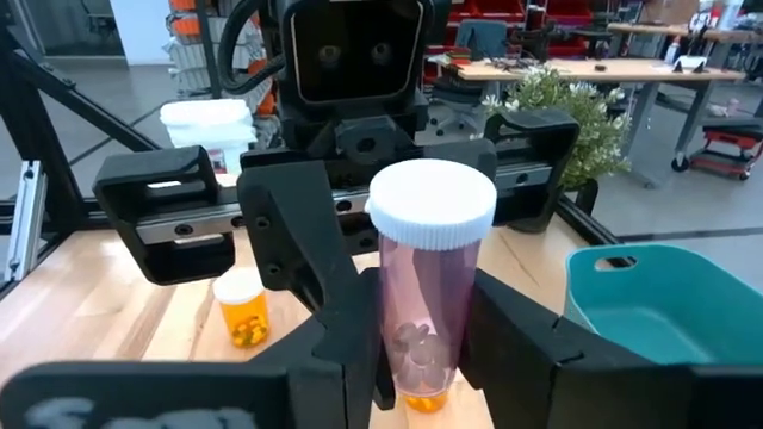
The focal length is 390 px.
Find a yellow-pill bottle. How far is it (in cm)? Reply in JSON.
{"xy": [236, 287], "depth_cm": 34.8}
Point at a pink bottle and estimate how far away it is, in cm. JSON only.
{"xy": [430, 207], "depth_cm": 7.4}
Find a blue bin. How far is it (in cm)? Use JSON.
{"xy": [665, 305], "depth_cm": 39.6}
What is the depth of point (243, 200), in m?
0.127
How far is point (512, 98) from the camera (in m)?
0.477
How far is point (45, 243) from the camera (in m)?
0.509
